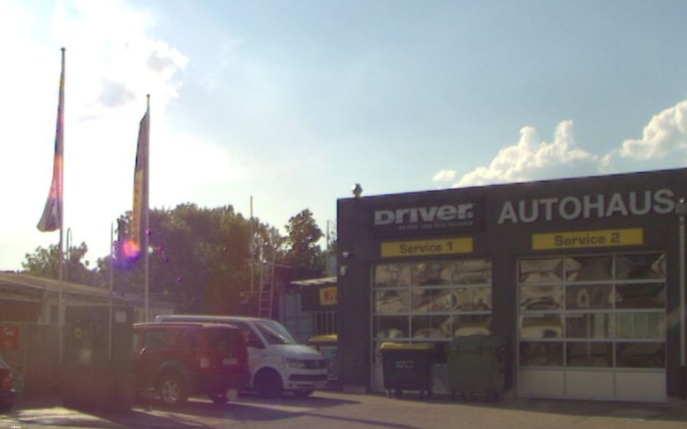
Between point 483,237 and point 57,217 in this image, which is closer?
point 57,217

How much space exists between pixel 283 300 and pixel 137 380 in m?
11.4

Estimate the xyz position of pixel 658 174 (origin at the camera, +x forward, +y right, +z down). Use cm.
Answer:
(2121, 697, -78)

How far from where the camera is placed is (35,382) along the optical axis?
19.5 metres

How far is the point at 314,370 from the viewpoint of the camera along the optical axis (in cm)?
2074

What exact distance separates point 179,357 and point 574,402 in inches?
372

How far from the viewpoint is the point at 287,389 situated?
2051 cm

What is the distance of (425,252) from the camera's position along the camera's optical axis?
2318 cm

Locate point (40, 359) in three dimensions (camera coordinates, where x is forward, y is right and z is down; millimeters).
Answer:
(19750, -7238, 3301)

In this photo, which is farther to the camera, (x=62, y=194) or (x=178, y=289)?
(x=178, y=289)

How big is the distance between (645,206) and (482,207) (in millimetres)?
3651

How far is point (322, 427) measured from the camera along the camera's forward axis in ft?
47.5

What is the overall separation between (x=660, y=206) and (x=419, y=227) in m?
5.53

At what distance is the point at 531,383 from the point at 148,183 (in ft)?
36.6

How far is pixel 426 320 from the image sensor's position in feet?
95.2

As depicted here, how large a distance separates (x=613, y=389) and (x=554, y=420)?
5380 mm

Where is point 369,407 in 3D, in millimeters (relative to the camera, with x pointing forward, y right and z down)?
(18920, 537, 4034)

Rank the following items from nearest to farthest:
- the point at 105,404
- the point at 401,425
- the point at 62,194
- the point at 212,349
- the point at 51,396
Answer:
the point at 401,425
the point at 105,404
the point at 212,349
the point at 51,396
the point at 62,194

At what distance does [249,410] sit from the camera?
17671 mm

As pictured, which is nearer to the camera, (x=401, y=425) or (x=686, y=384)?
(x=401, y=425)

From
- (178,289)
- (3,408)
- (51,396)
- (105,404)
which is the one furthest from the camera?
(178,289)

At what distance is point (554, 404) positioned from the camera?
20.5m

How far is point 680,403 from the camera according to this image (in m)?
20.5
